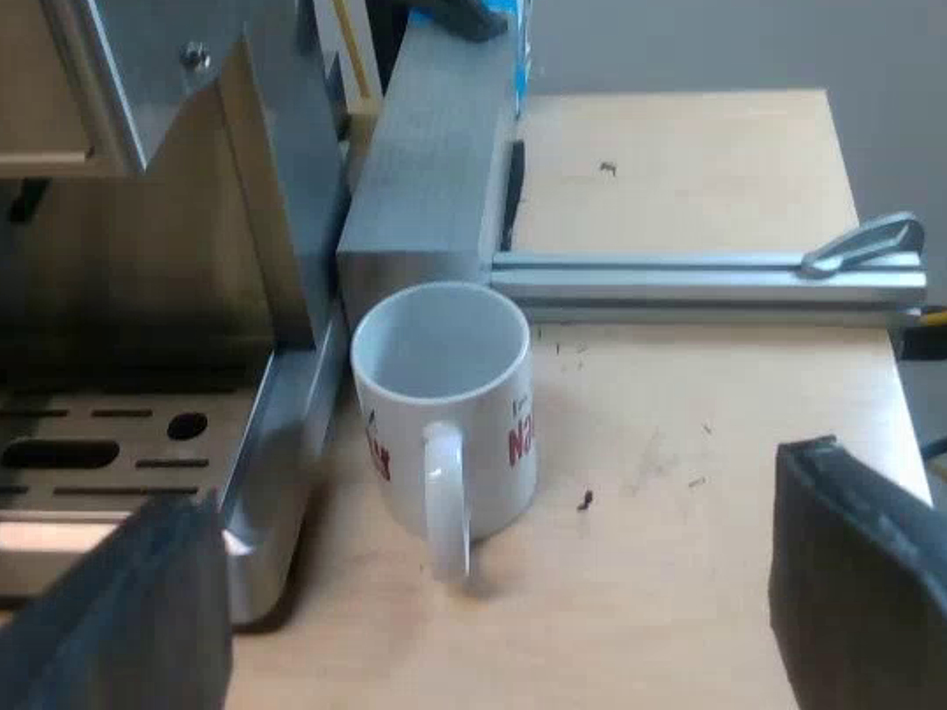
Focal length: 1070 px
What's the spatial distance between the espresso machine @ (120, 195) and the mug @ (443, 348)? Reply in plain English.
The estimated distance from the mug @ (443, 348) to the espresso machine @ (120, 195) is 16.8 cm.

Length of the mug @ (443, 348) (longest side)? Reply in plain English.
The estimate for the length of the mug @ (443, 348) is 14.0 cm.

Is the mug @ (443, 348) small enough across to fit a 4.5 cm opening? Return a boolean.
false

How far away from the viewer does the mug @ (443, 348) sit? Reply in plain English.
In camera coordinates, the mug @ (443, 348) has a depth of 53.1 cm.

